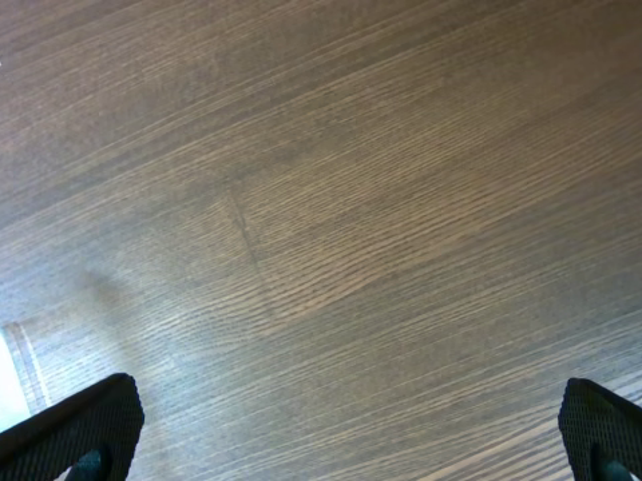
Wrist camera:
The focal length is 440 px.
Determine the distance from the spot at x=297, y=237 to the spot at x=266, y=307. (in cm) 5.1 cm
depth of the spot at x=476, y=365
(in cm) 26.3 cm
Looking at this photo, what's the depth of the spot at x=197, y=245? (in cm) 30.7 cm
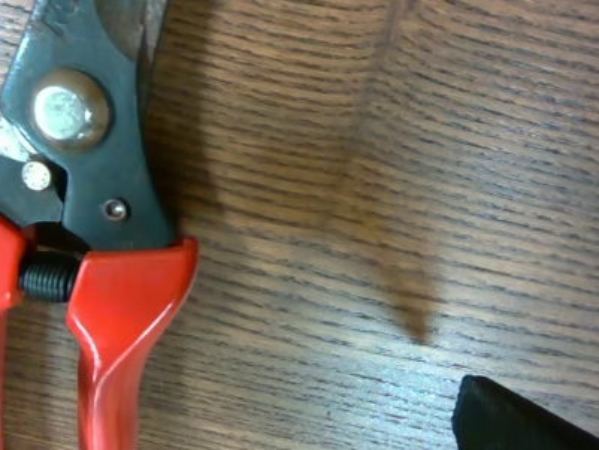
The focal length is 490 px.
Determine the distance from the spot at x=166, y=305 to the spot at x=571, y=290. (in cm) 8.5 cm
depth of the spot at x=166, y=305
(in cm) 9.0 cm
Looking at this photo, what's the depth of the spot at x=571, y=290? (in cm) 11.2 cm
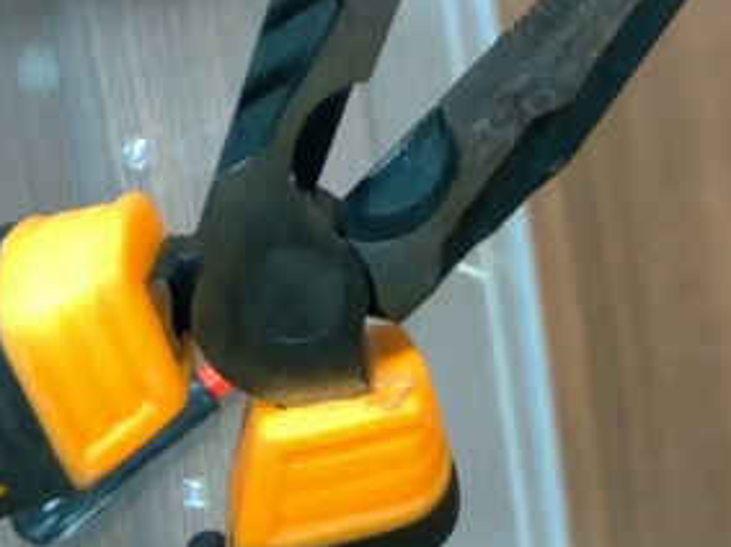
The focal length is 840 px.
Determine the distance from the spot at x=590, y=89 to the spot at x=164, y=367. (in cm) 4.1 cm
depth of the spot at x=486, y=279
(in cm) 30.2 cm
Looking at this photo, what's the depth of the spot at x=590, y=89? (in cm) 6.9 cm
